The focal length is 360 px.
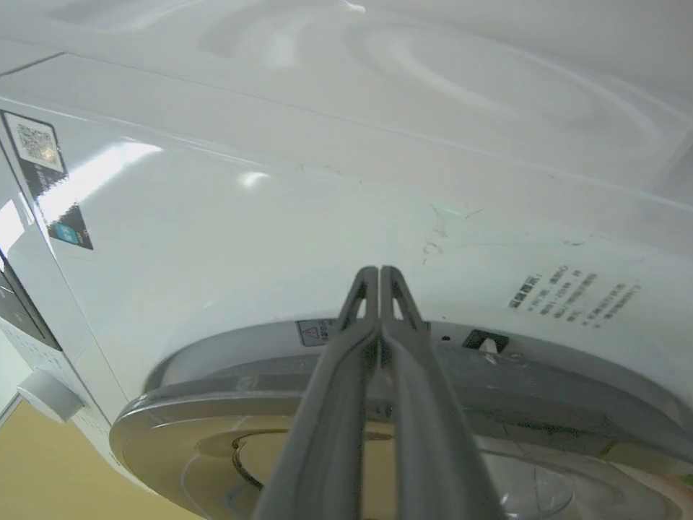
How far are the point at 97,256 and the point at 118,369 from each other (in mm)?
124

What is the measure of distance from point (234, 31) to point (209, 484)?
37.3 cm

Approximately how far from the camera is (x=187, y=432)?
212 mm

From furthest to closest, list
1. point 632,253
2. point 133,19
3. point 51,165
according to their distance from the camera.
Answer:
point 133,19 > point 51,165 > point 632,253

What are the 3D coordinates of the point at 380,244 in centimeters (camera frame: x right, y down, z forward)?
(1.4, -0.6, 14.3)

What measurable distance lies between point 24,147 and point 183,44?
9.9 cm

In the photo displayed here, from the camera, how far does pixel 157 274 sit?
0.182 metres

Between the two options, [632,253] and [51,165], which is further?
[51,165]

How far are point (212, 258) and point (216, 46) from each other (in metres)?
0.129

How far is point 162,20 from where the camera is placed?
0.734 feet

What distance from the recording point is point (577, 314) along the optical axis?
0.494 ft

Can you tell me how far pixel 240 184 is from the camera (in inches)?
5.33

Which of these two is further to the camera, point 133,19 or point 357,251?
point 133,19

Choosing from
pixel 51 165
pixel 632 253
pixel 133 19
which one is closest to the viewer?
pixel 632 253

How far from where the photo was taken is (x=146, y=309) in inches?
8.07

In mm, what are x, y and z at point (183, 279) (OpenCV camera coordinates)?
(-78, 9, 179)

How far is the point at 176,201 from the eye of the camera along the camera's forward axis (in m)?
0.147

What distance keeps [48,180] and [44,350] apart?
0.645 feet

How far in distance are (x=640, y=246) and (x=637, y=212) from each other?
21 mm

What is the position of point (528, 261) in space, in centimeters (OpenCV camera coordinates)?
(7.3, 0.0, 13.7)

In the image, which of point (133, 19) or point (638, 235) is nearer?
point (638, 235)

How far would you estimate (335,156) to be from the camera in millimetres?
131

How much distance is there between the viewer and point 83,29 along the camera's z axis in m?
0.192
